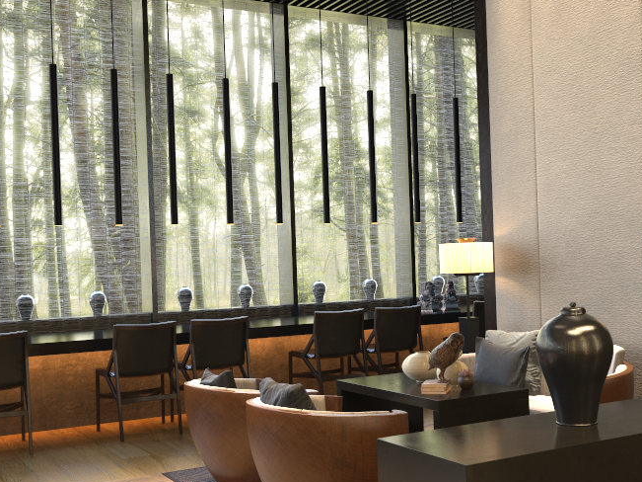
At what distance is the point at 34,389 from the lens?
22.3 ft

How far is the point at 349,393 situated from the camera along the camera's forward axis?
5.12 meters

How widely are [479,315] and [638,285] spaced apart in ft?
9.33

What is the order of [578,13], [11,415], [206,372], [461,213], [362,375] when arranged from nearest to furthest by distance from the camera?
[206,372], [578,13], [11,415], [362,375], [461,213]

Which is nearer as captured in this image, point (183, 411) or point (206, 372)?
point (206, 372)

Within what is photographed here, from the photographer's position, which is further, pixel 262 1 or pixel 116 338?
pixel 262 1

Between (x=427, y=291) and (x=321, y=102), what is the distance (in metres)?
2.03

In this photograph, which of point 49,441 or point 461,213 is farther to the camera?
point 461,213

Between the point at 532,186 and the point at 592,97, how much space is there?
77cm

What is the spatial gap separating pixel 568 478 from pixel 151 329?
3934 mm

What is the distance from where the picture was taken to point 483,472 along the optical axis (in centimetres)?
289

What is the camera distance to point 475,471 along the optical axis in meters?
2.88

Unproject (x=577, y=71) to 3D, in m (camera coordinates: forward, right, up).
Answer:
(5.50, 1.63, 1.07)

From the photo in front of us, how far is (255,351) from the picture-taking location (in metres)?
7.65

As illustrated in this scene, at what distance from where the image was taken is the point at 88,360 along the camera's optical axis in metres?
6.99

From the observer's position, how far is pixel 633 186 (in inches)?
201

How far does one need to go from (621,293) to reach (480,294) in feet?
17.1

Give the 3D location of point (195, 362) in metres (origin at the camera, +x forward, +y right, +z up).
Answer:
(6.64, -0.94, -0.92)

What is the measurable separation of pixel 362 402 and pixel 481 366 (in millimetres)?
811

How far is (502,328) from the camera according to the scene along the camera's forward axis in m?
6.19

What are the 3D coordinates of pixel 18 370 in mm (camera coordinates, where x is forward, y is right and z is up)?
(6048, -2057, -885)

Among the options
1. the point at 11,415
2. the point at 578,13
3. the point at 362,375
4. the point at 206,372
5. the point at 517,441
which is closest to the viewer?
the point at 517,441

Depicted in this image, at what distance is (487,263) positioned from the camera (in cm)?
598
